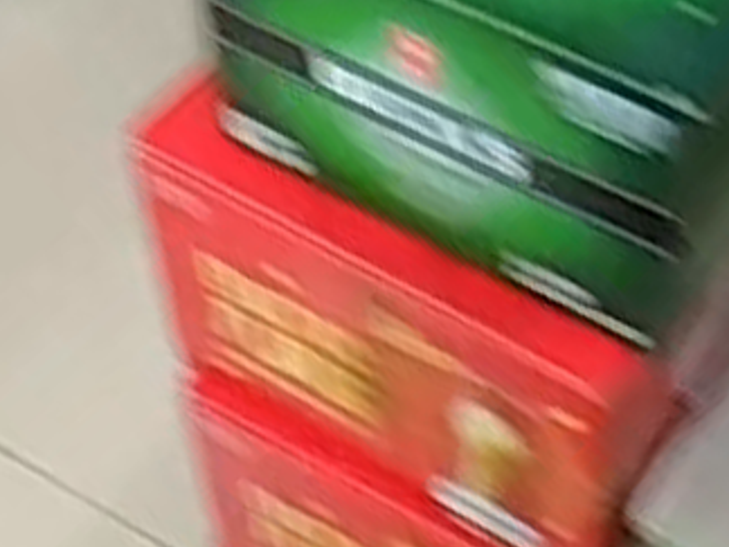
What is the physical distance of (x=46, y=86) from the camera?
7.262ft

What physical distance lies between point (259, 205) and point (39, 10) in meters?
1.424

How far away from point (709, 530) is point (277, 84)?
0.359m

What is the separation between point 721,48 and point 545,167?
0.100m

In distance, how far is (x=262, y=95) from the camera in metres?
0.870

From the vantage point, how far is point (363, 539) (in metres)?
1.066

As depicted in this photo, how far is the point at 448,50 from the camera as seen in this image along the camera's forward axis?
74.2 centimetres

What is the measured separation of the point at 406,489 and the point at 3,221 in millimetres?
1251

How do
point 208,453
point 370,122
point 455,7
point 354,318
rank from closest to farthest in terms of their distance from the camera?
point 455,7, point 370,122, point 354,318, point 208,453

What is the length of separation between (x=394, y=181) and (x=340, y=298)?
0.081 meters

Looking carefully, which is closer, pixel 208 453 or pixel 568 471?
pixel 568 471

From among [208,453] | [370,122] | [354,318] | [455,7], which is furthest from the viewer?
[208,453]

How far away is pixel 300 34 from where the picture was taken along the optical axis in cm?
79.6

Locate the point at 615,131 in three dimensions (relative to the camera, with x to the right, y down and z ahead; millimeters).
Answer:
(107, -60, 709)

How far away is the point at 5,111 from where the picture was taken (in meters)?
2.170

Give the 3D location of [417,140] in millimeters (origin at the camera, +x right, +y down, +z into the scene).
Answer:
(25, -64, 800)

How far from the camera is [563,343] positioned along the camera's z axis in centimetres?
82.0

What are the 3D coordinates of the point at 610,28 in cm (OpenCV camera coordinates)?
(10.4, -10.3, 70.2)

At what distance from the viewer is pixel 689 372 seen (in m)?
0.958

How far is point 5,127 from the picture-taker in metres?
2.169

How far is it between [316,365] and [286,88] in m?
0.185

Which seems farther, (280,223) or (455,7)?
(280,223)

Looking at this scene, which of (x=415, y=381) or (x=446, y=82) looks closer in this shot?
(x=446, y=82)
